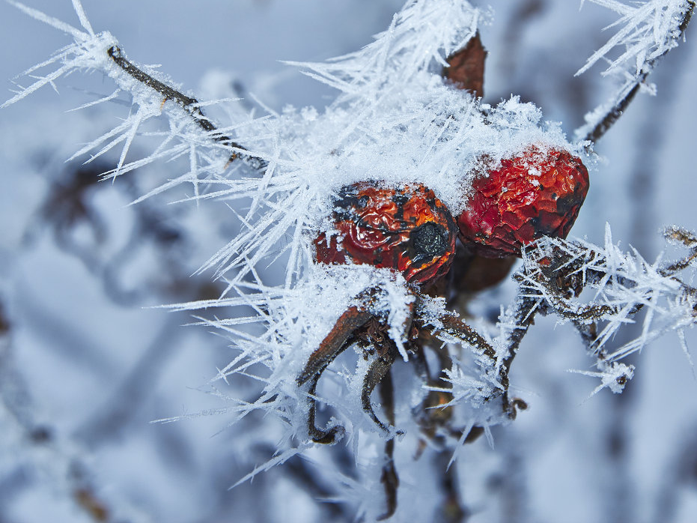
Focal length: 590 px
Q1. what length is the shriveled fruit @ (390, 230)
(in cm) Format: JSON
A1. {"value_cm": 1.4}

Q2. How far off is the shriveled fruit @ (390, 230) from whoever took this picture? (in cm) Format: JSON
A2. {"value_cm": 6.0}

